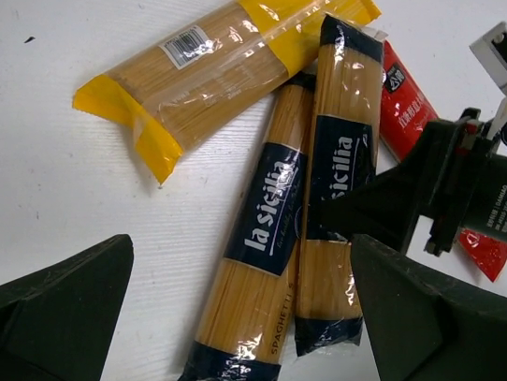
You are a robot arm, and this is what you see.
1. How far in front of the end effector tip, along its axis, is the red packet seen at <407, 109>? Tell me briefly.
About 0.229m, forward only.
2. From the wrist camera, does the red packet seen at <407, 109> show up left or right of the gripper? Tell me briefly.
Right.
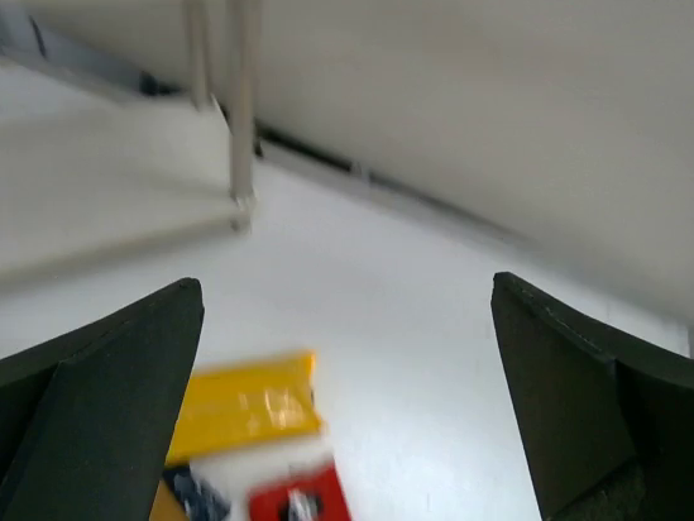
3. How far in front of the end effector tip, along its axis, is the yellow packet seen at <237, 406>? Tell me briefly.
About 0.086m, forward only.
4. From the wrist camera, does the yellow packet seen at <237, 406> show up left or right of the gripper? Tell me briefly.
Left.
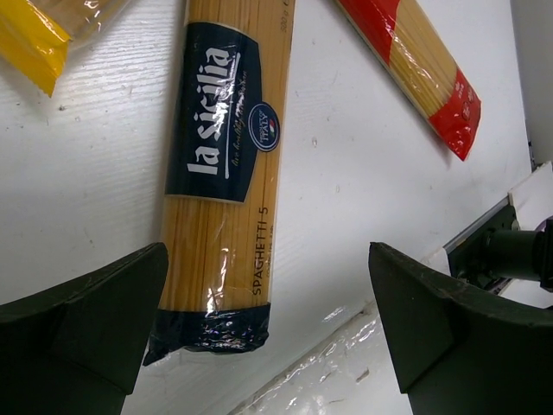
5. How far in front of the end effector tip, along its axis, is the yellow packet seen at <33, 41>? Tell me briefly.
About 0.065m, forward only.
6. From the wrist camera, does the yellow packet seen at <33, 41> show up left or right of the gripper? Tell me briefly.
Left.
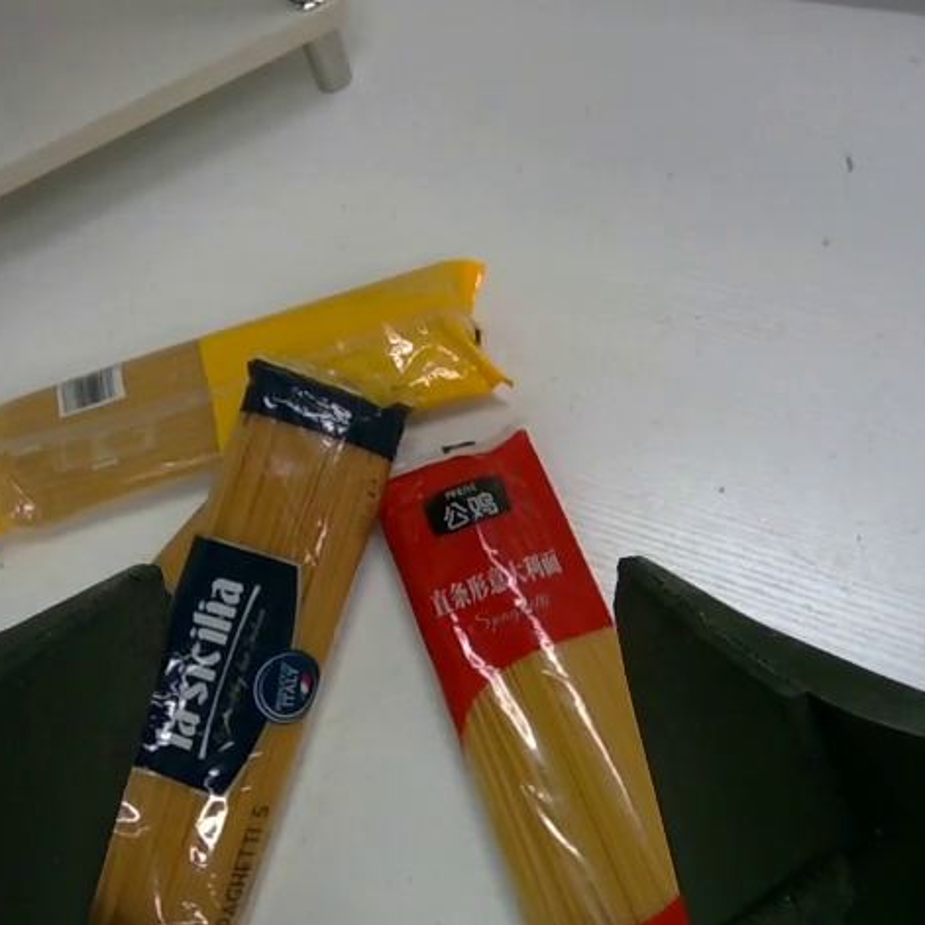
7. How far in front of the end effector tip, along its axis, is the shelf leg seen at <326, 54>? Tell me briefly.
About 0.435m, forward only.
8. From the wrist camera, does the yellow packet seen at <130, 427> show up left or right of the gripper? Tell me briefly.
Left.
